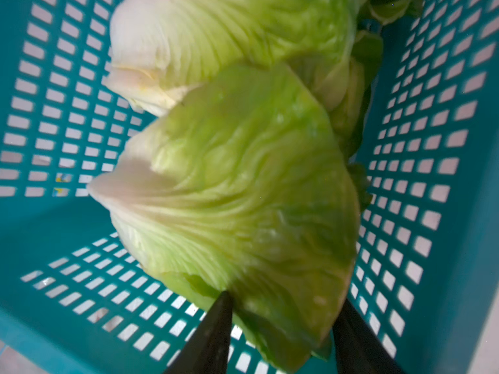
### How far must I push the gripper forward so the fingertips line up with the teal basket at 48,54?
around 9.7 cm

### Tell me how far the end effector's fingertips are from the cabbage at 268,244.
around 3.2 cm

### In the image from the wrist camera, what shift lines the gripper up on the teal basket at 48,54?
left: 15.3 cm; up: 9.1 cm

